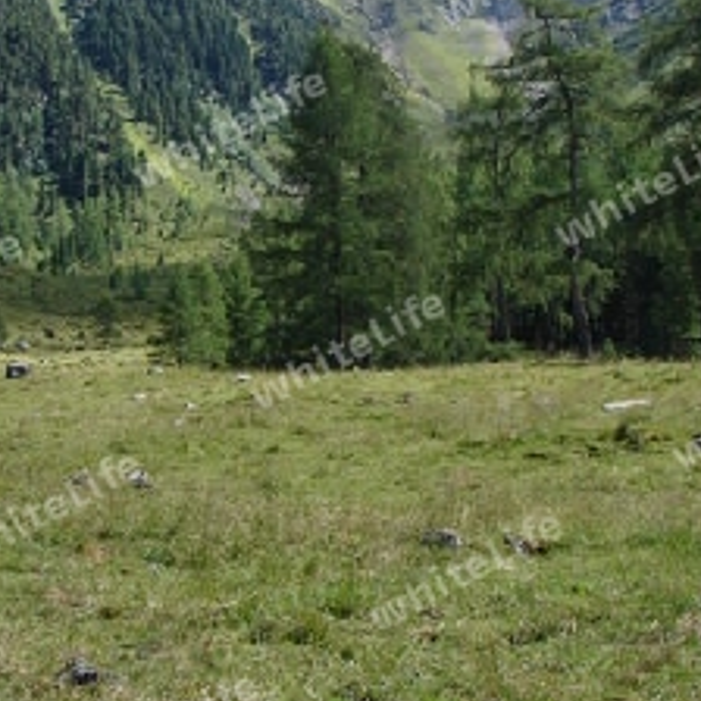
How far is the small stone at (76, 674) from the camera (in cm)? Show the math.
Opposite edges: (57, 675), (100, 675)
Actual size: about 36.1 cm
Apparent size = 100 - 57 = 43 px
Focal length: about 1030 px
Depth = focal length * actual size / apparent size = 1030 * 36.1 / 43 = 864.7 cm
